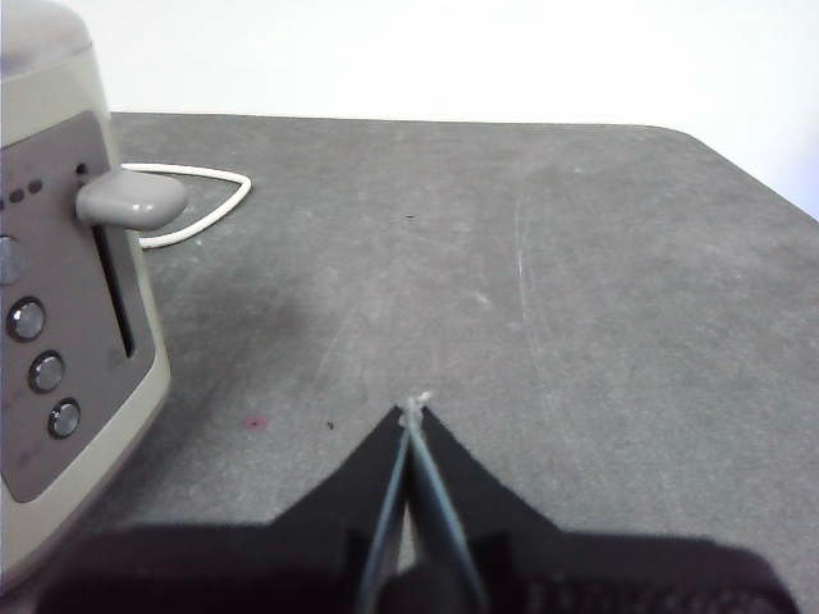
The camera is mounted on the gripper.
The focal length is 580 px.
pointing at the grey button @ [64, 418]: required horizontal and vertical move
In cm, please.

left 12.2 cm; down 3.6 cm

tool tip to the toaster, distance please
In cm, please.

13.9 cm

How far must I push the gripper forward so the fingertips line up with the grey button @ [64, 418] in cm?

5.7 cm

